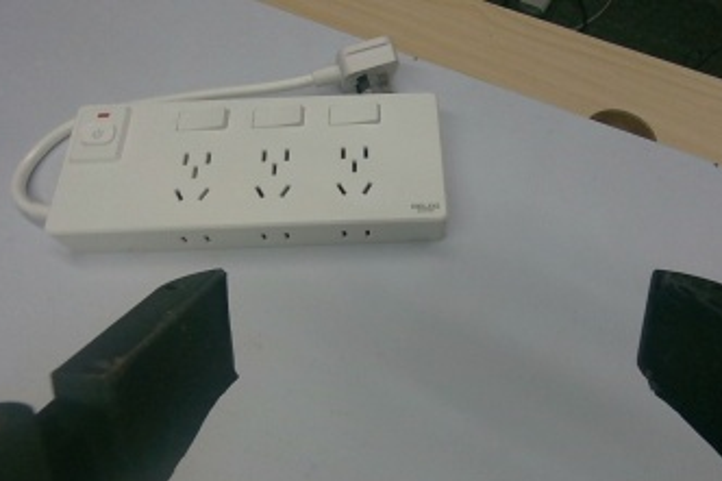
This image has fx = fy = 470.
Prompt: Depth estimate for the power strip located at (277, 170), please.
Response: Close to 10.1 inches.

Prompt: I'm about to grab the white plug located at (366, 59). How wide is it?
Response: Just about 1.4 inches.

Prompt: how far away is the power strip located at (277, 170) from the white plug located at (366, 59)
Response: 3.4 inches

Prompt: Okay, and how long is the power strip located at (277, 170)?
Response: My estimate is 8.2 inches.

